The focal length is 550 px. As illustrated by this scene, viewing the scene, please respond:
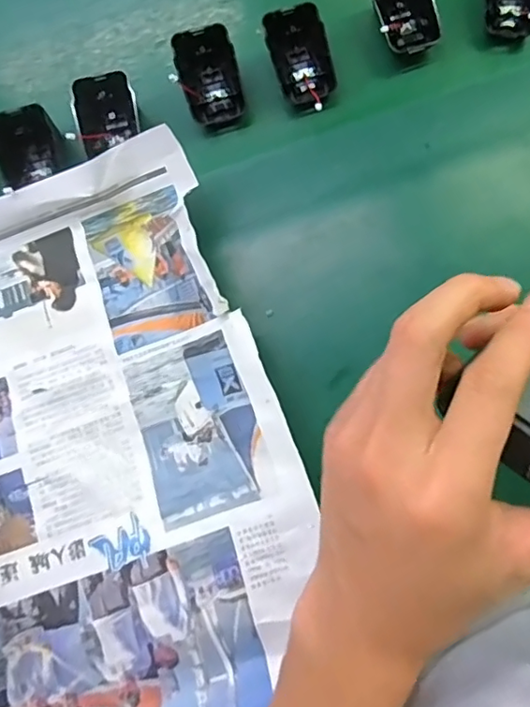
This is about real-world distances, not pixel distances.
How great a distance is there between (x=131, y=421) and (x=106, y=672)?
0.470ft

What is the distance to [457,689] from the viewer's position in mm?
362

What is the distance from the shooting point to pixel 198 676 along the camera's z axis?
0.37m

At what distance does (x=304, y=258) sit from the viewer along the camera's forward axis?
0.38 meters

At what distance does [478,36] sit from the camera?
0.39 metres

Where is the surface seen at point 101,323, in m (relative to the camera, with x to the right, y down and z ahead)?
(-0.108, -0.025, 0.387)

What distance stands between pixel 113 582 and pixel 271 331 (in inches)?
7.03

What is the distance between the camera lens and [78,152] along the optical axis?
1.315 ft

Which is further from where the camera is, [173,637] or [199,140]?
[199,140]

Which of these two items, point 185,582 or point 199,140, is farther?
point 199,140

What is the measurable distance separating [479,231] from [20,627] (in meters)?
0.39

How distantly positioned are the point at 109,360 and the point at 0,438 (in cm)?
8.5

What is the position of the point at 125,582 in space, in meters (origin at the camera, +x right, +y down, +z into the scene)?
(-0.082, 0.133, 0.375)

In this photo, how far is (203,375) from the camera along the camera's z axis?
0.37 m

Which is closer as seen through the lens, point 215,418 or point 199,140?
point 215,418

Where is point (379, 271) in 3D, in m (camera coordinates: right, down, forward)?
(0.082, -0.061, 0.378)

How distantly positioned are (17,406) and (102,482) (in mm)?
78

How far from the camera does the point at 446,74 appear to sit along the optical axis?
39.6 centimetres

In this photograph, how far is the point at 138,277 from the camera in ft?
1.25

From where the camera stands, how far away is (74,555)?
38.3cm
